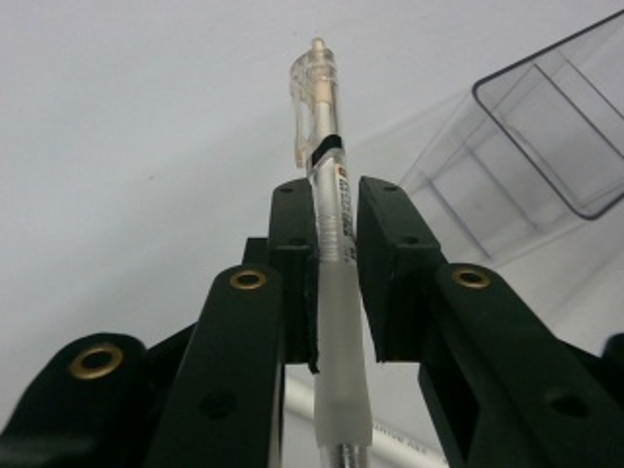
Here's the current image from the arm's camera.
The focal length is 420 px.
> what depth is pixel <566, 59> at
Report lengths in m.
0.198 metres
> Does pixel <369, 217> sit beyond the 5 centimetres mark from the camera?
yep
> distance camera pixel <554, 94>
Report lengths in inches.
12.1 inches
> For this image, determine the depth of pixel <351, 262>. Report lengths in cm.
10.2 centimetres
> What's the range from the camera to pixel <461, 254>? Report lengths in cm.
24.2 centimetres
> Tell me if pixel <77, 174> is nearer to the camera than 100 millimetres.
nope
